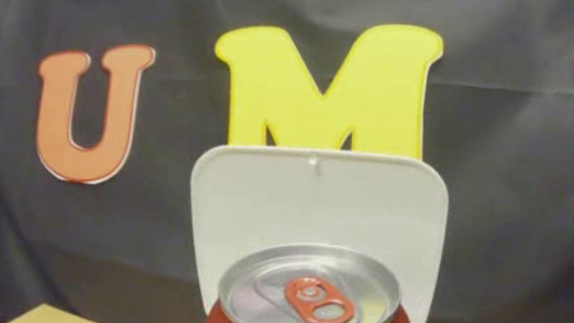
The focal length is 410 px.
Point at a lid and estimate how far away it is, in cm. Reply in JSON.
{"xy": [357, 201], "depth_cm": 28.3}
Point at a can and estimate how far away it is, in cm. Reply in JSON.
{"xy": [306, 318], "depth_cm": 10.5}
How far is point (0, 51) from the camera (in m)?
0.73
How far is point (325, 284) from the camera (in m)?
0.12
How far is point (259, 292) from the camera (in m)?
0.11
